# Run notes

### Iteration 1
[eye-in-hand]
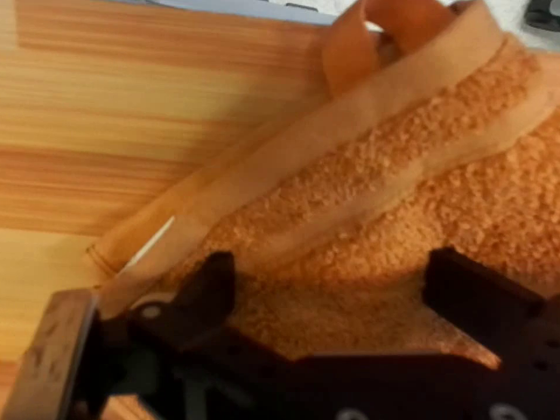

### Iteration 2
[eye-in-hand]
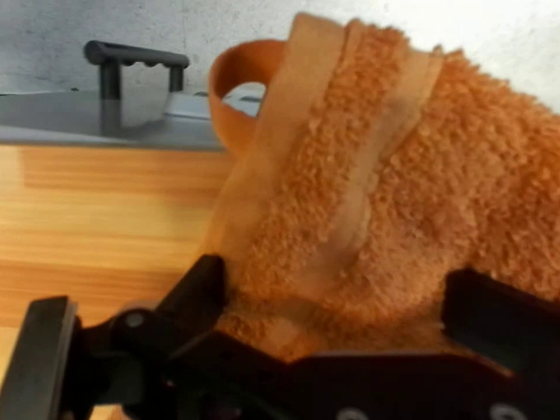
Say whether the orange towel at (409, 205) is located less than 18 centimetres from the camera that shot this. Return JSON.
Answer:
{"answer": true}
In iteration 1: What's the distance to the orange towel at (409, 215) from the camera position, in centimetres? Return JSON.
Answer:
{"answer_cm": 14.0}
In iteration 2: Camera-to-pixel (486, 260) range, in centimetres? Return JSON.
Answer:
{"answer_cm": 13.0}
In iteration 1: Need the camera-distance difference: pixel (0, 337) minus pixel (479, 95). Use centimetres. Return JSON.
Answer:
{"answer_cm": 3.2}
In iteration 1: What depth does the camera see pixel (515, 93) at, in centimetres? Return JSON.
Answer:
{"answer_cm": 13.0}
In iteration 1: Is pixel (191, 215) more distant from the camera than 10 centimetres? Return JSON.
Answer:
{"answer": true}
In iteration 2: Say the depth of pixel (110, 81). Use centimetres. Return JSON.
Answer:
{"answer_cm": 30.5}
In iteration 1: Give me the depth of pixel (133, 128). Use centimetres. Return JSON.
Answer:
{"answer_cm": 13.9}
